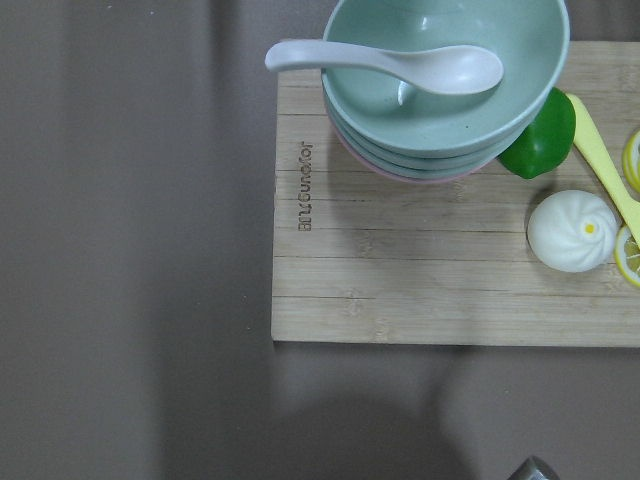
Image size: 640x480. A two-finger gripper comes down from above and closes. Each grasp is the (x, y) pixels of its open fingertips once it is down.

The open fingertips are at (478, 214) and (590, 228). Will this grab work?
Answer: No

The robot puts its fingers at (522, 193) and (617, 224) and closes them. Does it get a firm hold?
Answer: Yes

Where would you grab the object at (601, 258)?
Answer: [[552, 179], [575, 285]]

